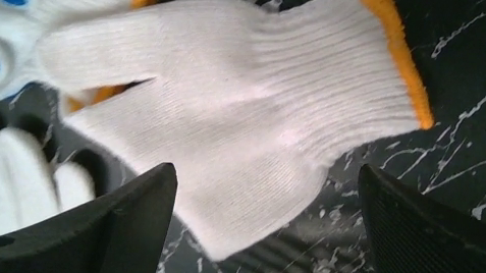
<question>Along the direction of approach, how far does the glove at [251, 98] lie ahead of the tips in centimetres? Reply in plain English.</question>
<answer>4.6 centimeters along the approach axis.</answer>
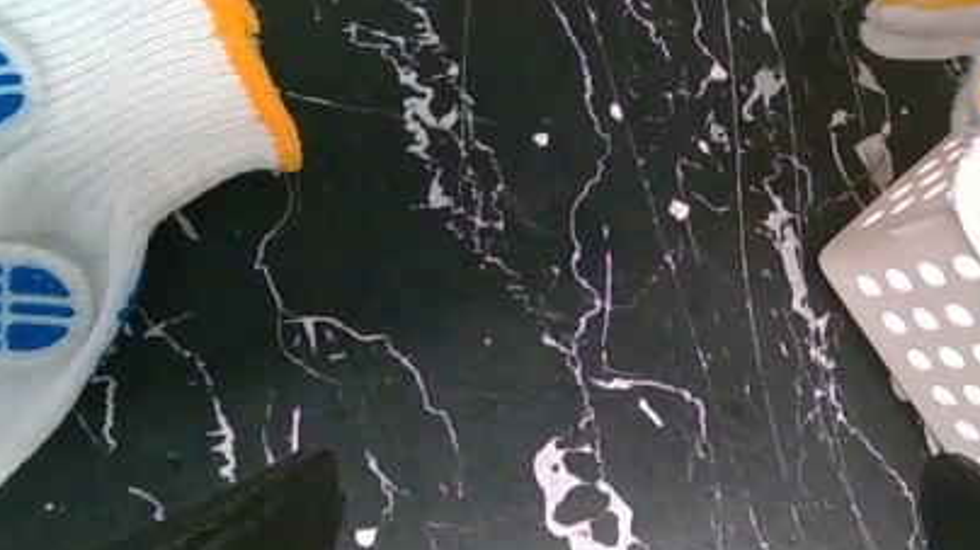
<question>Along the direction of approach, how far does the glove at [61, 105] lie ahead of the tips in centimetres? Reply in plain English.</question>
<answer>11.0 centimeters along the approach axis.</answer>
